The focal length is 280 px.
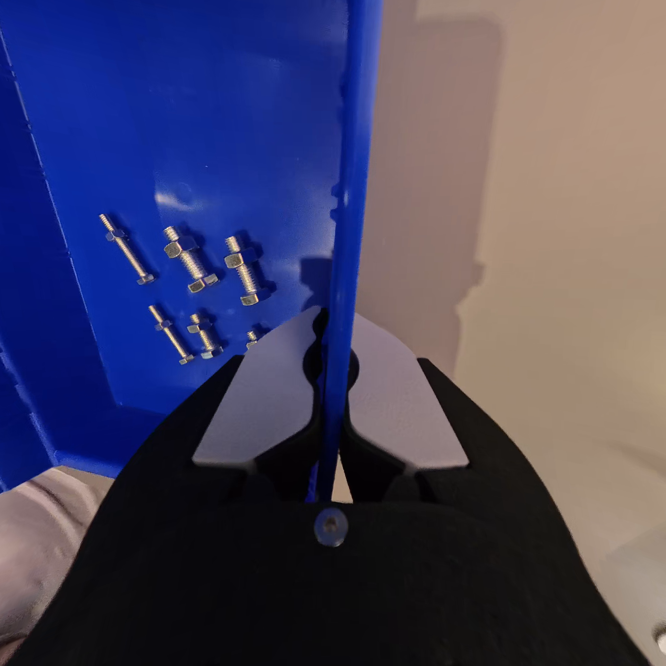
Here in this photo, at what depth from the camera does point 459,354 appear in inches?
6.74

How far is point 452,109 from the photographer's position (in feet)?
0.404

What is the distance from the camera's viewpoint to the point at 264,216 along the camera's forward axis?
0.153 meters

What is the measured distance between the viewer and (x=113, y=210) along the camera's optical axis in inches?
6.57

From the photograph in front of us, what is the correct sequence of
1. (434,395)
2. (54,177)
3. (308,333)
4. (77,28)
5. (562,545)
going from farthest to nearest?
(54,177) → (77,28) → (308,333) → (434,395) → (562,545)

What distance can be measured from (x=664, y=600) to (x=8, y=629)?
0.703 m

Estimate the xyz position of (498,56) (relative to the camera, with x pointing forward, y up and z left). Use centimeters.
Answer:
(11.3, 11.2, -6.7)

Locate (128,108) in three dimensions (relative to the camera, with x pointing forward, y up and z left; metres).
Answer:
(0.145, 0.116, 0.106)

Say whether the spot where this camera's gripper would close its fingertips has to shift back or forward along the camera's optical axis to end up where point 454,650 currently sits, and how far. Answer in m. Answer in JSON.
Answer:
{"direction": "back", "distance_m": 0.106}

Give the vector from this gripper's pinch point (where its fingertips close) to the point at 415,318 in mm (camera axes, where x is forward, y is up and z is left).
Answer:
(25, -1, -50)

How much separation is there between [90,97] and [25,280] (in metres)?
0.110

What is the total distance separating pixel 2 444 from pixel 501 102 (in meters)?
0.328

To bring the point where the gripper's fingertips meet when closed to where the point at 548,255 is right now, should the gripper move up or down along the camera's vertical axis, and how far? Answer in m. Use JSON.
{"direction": "up", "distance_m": 0.029}

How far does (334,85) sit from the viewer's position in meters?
0.126

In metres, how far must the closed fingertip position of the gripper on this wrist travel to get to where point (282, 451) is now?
0.087

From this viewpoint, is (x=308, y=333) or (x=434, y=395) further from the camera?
(x=308, y=333)

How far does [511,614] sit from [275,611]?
0.034 metres

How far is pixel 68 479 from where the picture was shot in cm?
35.1

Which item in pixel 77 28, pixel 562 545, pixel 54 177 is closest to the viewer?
pixel 562 545

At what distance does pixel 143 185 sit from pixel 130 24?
0.068 m

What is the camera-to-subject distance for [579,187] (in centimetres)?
12.5

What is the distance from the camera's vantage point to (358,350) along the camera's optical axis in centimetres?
9.8

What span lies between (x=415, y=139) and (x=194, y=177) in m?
0.116

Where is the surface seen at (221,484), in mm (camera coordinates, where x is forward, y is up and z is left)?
(59, -32, 23)

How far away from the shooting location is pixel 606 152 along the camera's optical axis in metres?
0.118

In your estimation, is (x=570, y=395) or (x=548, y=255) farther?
(x=570, y=395)
